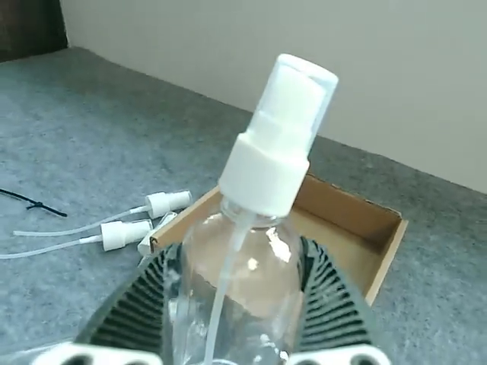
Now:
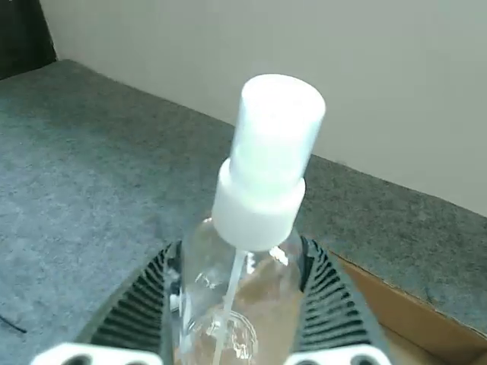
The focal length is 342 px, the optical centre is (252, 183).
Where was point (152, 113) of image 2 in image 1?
[154, 90]
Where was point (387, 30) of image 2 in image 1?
[342, 22]
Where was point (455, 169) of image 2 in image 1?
[393, 130]
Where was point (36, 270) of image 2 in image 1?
[69, 182]
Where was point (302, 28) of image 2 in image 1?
[281, 20]
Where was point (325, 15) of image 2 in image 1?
[298, 10]
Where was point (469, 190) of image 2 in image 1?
[403, 147]
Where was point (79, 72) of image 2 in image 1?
[89, 57]
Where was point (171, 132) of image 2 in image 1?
[171, 103]
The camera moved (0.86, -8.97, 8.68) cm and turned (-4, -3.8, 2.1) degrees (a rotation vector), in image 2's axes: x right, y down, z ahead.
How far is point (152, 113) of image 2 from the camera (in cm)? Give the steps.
Same point in image 1: (154, 90)
Lens distortion: small
Corrected for the turn = (154, 90) rotated by (4, 3.8, -2.1) degrees = (173, 69)
Disparity in y = 69 - 113 = -44 px
Pixels from centre = 69 - 183 = -114 px
Depth = (focal length * move down - pixels from centre * move ahead) / disparity = (342 * (-8.97) - (-114) * 8.68) / (-44) = (-3067.74 - (-989.52)) / (-44) = -2078.22 / (-44) = 47.2 cm
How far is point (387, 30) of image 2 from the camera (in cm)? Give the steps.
Same point in image 1: (342, 22)
Lens distortion: small
Corrected for the turn = (342, 22) rotated by (4, 3.8, -2.1) degrees = (364, -16)
Disparity in y = -16 - 30 = -46 px
Pixels from centre = -16 - 183 = -199 px
Depth = (focal length * move down - pixels from centre * move ahead) / disparity = (342 * (-8.97) - (-199) * 8.68) / (-46) = (-3067.74 - (-1727.32)) / (-46) = -1340.42 / (-46) = 29.1 cm
